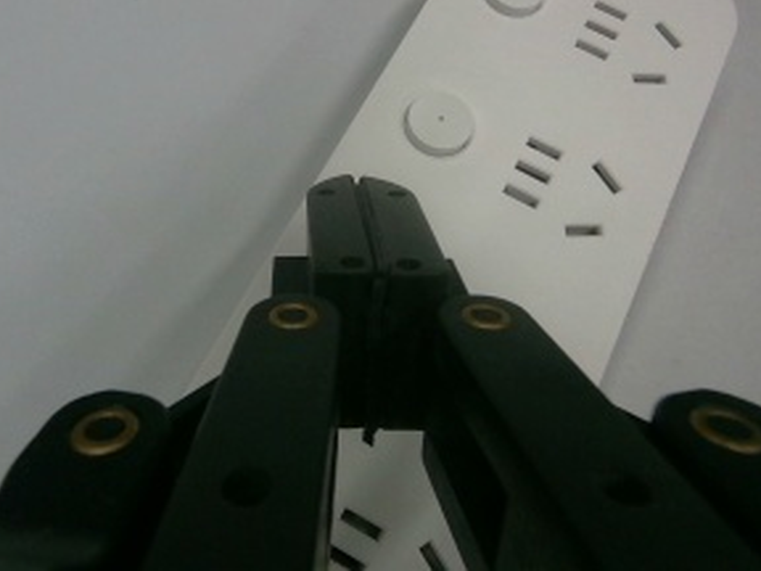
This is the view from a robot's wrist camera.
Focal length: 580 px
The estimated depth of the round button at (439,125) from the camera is 13 cm.
